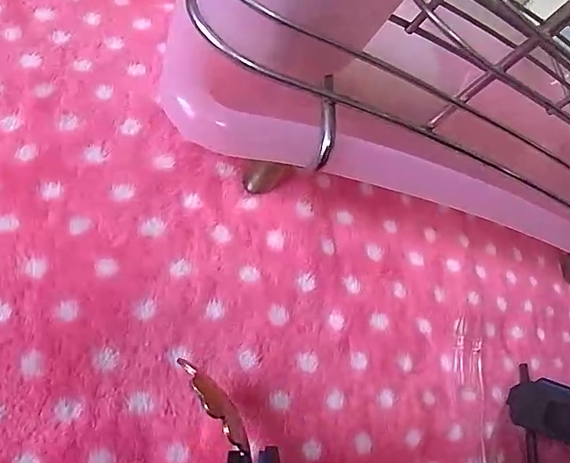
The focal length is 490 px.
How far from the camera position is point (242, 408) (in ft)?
0.44

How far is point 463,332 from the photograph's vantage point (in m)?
0.19

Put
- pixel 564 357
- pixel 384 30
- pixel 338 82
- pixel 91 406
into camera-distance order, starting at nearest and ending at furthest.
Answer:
pixel 91 406
pixel 338 82
pixel 384 30
pixel 564 357

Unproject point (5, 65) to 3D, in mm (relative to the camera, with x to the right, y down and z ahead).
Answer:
(-97, -66, 148)

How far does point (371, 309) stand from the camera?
6.75 inches

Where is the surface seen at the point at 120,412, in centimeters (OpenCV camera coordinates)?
(-4.5, 4.8, 11.9)

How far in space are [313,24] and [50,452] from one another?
0.14 metres

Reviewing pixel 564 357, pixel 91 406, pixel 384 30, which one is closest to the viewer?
pixel 91 406

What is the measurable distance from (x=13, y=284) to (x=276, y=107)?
93mm

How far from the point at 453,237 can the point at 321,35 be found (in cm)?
11.5

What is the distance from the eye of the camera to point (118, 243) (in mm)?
141

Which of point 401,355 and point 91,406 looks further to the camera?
point 401,355

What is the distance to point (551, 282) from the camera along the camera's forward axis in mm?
234

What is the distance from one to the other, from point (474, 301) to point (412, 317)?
0.124ft

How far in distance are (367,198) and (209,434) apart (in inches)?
4.40

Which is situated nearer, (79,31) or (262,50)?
(262,50)

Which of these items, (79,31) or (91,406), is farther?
(79,31)

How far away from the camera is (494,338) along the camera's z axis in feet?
0.63

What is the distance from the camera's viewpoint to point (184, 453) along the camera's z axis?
121mm

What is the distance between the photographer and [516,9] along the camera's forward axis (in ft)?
0.37

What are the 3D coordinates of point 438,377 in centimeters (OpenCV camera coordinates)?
(5.9, 5.3, 17.1)

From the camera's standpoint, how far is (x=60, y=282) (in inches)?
5.02

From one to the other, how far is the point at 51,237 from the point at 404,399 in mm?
129
